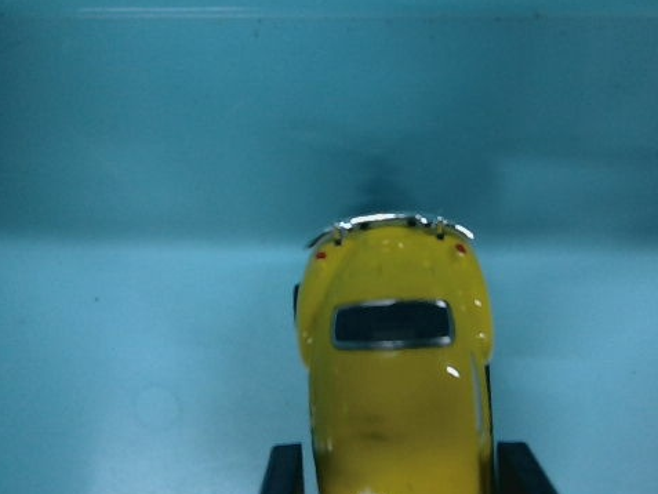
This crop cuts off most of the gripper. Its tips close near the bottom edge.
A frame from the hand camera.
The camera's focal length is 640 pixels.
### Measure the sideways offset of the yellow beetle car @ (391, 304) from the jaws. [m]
Looks like 0.003 m to the left.

